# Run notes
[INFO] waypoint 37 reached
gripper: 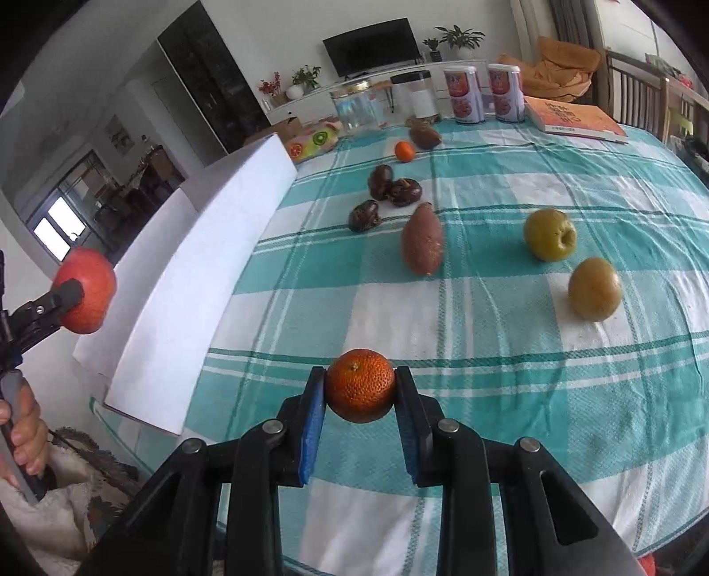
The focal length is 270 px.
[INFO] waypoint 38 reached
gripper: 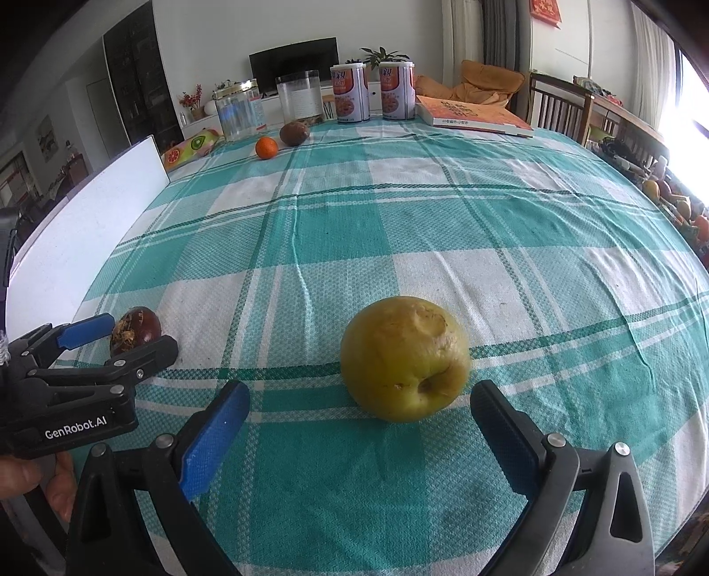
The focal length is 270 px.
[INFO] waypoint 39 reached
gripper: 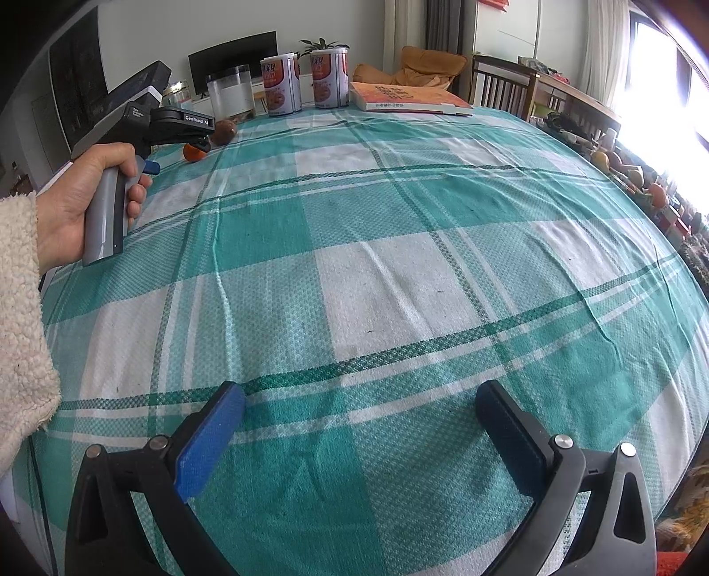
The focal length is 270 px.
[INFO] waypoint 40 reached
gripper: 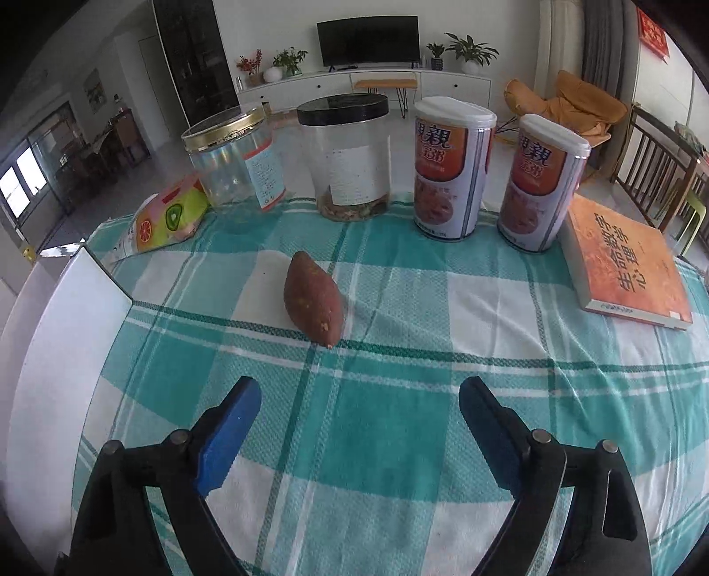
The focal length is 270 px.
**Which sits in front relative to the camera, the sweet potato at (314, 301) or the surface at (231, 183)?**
The sweet potato at (314, 301)

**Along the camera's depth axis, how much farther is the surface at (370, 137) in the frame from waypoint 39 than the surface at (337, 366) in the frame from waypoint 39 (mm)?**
Approx. 166 mm

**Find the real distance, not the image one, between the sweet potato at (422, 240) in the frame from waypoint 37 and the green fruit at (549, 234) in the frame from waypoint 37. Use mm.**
Approx. 112 mm

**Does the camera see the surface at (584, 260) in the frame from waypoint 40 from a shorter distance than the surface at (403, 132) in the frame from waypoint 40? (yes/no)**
Yes

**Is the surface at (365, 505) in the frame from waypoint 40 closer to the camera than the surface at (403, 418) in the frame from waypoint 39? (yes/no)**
No

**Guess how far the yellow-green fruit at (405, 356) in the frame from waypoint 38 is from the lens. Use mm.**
Approx. 86 mm

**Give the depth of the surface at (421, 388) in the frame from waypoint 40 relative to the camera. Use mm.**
Approx. 165 mm

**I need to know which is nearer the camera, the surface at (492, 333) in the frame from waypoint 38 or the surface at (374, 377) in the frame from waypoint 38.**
The surface at (374, 377) in the frame from waypoint 38

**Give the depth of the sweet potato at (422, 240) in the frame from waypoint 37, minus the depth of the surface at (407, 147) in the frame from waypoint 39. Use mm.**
-40 mm

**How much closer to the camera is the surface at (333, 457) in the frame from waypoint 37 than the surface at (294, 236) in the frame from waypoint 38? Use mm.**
27 mm

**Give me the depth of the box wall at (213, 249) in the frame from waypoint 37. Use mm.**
Approx. 293 mm

